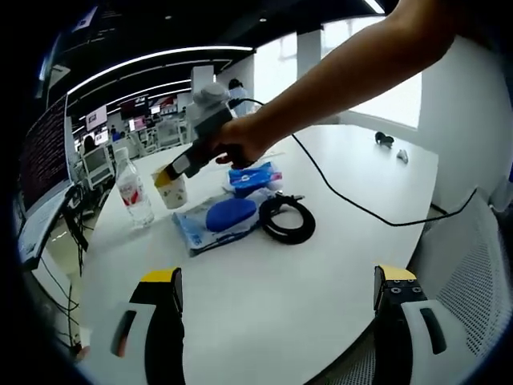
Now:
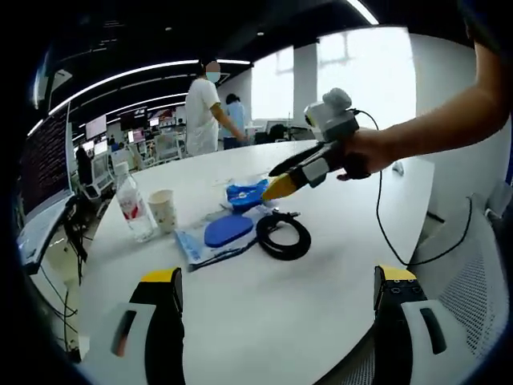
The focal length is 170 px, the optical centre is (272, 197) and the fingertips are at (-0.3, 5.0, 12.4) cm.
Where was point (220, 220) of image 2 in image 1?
[222, 204]
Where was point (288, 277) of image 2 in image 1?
[291, 262]
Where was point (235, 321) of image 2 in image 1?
[237, 308]
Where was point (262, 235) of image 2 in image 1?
[265, 219]
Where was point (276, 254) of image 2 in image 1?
[279, 238]
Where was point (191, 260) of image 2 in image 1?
[192, 245]
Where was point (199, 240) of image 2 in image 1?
[201, 224]
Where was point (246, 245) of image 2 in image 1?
[249, 229]
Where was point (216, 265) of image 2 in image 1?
[218, 249]
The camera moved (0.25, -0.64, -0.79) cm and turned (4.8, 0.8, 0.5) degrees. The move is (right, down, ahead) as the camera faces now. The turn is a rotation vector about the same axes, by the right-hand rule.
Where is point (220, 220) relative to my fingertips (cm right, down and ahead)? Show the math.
In image 1: (222, 204)
Lens distortion: small
With the camera's turn undone = (222, 204) rotated by (-4.8, -0.8, -0.5) degrees = (219, 219)
Disparity in x = 219 - 220 = -1 px, too small to triangulate
Depth ≈ 35.7 cm
Right of the camera ≈ -11.3 cm
Down from the camera ≈ 5.1 cm
From the fingertips = (right, down, depth) - fingertips = (-11.3, 5.1, 35.7) - (-0.3, 5.0, 12.4) = (-11.0, 0.1, 23.3) cm
If I closed now, would that point be between the fingertips? no
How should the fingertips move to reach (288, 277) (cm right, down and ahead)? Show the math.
In image 1: (291, 262)
Lens distortion: small
With the camera's turn undone = (291, 262) rotated by (-4.8, -0.8, -0.5) degrees = (290, 279)
Disparity in x = 290 - 288 = 2 px, too small to triangulate
Depth ≈ 24.2 cm
Right of the camera ≈ 2.4 cm
Down from the camera ≈ 12.3 cm
From the fingertips = (right, down, depth) - fingertips = (2.4, 12.3, 24.2) - (-0.3, 5.0, 12.4) = (2.7, 7.3, 11.8) cm
If I closed now, would that point be between the fingertips? no
